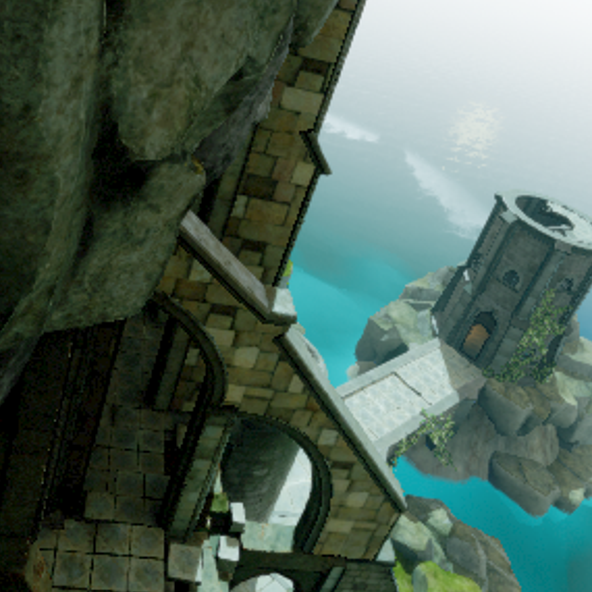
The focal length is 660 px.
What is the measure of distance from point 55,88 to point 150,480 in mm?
16433

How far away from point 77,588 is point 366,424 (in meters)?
22.1

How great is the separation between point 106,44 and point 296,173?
12716mm

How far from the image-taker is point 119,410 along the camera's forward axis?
21044mm

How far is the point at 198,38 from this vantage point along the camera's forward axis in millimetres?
5460

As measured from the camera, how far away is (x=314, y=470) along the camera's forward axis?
18231 millimetres

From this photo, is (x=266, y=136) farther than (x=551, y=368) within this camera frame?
No

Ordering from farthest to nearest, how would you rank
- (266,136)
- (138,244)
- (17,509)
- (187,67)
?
(266,136)
(17,509)
(138,244)
(187,67)

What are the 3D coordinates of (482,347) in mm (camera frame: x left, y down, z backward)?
(-11588, 2838, -44335)

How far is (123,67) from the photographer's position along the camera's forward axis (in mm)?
5051

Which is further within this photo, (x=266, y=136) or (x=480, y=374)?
(x=480, y=374)

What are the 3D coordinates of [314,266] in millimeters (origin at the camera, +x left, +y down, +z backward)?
(-1621, -3293, -66377)

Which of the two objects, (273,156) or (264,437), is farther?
(264,437)

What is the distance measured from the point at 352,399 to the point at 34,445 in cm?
2890

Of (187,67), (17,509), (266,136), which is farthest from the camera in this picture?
(266,136)

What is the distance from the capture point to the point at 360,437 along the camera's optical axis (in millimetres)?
17688

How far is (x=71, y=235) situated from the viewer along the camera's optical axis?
6.04 m

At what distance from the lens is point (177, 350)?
66.6 ft

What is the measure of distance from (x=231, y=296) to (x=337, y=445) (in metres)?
5.45

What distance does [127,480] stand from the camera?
1922 cm

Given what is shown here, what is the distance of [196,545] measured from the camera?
62.0 ft

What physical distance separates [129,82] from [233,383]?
439 inches

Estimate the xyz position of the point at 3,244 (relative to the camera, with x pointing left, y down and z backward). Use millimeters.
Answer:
(2551, -465, -5590)
